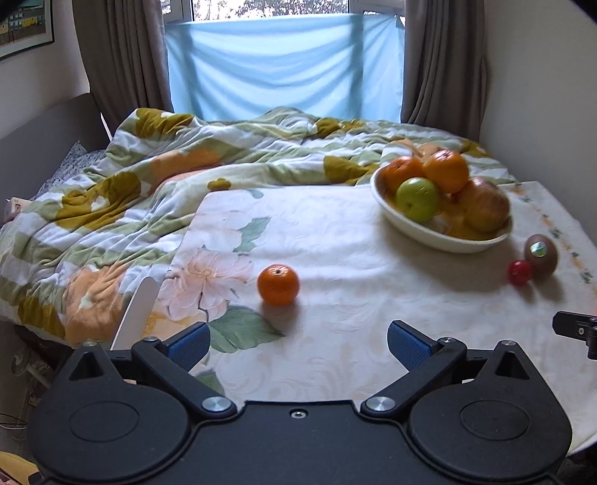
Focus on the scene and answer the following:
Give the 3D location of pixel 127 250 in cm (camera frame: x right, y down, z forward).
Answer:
(-42.0, -2.5, 59.0)

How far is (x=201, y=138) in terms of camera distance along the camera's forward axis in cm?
80.0

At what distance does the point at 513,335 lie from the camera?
0.197m

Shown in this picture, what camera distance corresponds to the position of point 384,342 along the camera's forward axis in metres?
0.210

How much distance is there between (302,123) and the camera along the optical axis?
41.23 inches

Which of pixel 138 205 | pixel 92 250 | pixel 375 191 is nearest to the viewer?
pixel 375 191

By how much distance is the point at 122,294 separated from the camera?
498 mm

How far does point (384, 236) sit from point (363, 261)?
0.051m

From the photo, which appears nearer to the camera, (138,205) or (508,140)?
(138,205)

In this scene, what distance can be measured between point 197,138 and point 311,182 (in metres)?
0.418

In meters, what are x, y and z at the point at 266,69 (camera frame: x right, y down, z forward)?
(-0.168, -1.011, 1.215)

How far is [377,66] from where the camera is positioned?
3.922 ft

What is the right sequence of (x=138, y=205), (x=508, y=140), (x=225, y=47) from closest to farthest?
1. (x=138, y=205)
2. (x=508, y=140)
3. (x=225, y=47)

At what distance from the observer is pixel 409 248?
11.27 inches

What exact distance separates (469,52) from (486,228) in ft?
4.453

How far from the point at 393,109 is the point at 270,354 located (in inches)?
63.02

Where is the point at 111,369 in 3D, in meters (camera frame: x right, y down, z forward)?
(-0.059, 0.034, 0.068)

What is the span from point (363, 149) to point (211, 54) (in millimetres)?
1010

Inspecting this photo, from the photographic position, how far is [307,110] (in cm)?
136.9

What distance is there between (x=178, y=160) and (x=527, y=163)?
1350 mm

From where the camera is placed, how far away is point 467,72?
3.248ft

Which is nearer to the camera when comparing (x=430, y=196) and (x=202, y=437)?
(x=202, y=437)
